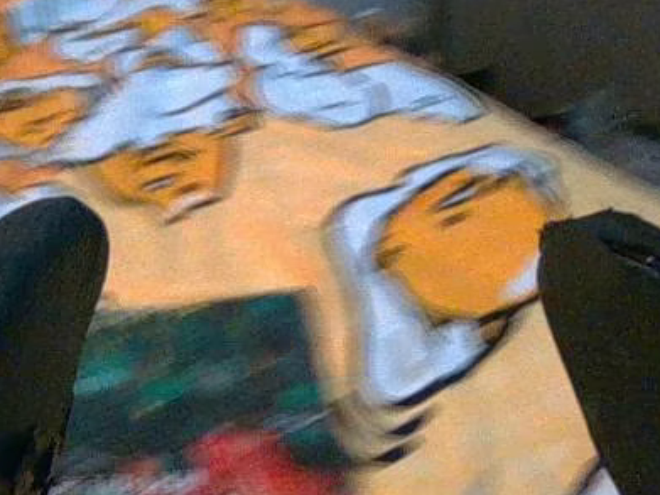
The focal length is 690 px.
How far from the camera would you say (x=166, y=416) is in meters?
0.305

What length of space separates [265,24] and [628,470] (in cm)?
70.8

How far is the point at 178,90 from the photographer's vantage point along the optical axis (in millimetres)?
599

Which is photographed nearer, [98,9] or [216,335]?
[216,335]

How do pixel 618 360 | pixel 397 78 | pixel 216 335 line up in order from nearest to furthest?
1. pixel 618 360
2. pixel 216 335
3. pixel 397 78

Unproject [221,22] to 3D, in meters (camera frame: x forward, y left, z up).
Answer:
(0.742, 0.119, 0.248)

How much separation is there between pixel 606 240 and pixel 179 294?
1.005ft

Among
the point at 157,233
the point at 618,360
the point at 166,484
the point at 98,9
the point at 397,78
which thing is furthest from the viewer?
the point at 98,9

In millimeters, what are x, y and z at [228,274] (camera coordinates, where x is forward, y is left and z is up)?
(387, 57, -15)

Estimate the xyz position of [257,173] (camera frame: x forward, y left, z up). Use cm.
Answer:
(48.1, 5.1, 5.2)

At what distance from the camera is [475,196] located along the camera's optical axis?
0.445m

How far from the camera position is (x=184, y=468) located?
0.284m

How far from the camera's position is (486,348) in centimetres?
34.5

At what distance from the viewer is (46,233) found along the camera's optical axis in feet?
0.275

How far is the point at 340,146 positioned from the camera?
507 mm

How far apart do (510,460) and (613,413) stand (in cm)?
22.4

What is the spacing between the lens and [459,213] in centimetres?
43.1

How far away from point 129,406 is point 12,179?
0.836 ft

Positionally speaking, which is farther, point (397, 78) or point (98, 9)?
point (98, 9)

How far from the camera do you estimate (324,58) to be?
65.7 cm

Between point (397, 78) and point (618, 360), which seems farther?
point (397, 78)

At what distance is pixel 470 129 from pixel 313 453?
31.0 centimetres

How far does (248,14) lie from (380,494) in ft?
1.991
